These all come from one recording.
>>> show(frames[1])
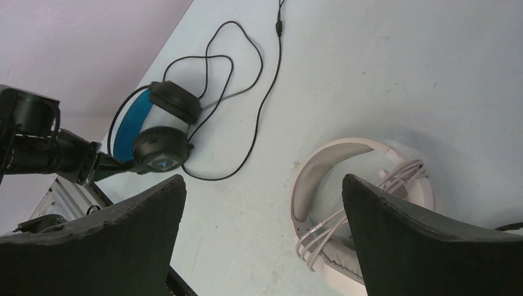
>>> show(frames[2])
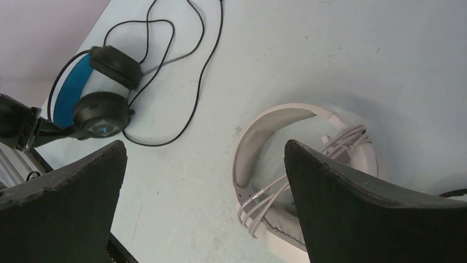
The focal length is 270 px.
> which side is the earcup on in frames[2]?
left
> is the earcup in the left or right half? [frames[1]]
left
